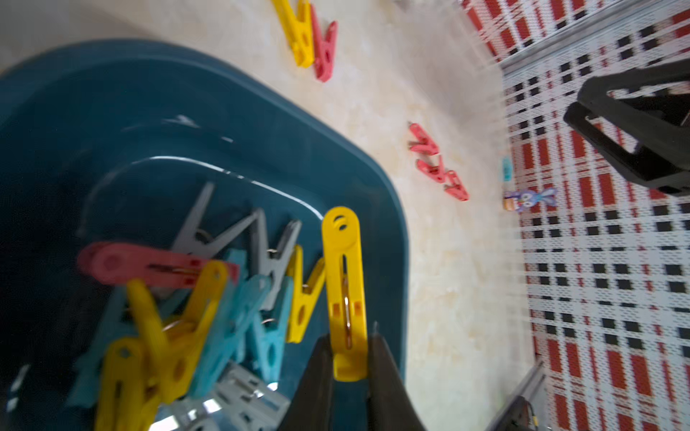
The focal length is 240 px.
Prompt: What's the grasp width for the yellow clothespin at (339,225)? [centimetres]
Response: 1.2 centimetres.

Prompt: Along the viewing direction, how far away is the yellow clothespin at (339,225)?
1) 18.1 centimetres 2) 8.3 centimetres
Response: 2

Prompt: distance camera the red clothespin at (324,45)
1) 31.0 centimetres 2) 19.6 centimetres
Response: 2

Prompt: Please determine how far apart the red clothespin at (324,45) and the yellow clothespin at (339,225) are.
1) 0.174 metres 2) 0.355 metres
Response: 1

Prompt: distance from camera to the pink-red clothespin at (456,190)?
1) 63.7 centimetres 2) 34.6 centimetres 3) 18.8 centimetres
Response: 2

